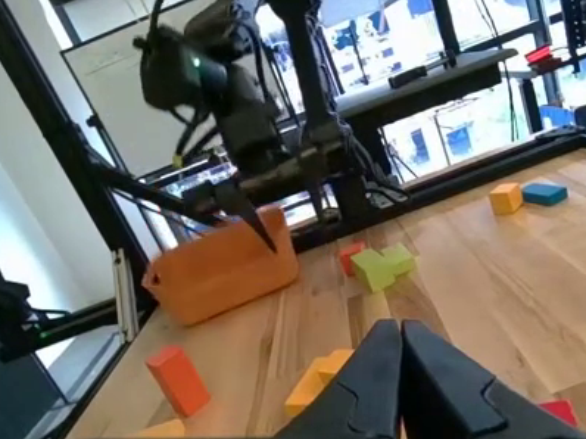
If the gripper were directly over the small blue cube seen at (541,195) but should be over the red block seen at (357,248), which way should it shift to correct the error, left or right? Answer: left
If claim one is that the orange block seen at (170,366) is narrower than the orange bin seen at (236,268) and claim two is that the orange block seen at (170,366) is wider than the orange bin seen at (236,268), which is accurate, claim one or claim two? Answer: claim one
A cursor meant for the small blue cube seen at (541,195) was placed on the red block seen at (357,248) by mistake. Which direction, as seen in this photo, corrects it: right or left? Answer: right
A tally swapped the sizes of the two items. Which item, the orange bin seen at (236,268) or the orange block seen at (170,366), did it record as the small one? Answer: the orange bin
